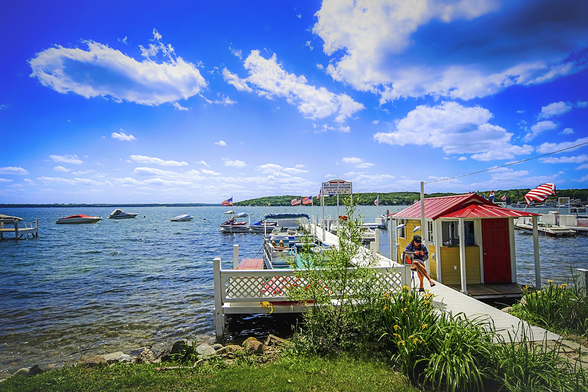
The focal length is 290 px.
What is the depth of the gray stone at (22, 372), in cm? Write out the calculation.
Edges: (14, 373), (29, 373)
Physical size ~ 31.9 cm
Size in pixels = 29 - 14 = 15 px
Depth = focal length * physical size / size in pixels = 290 * 31.9 / 15 = 616.7 cm
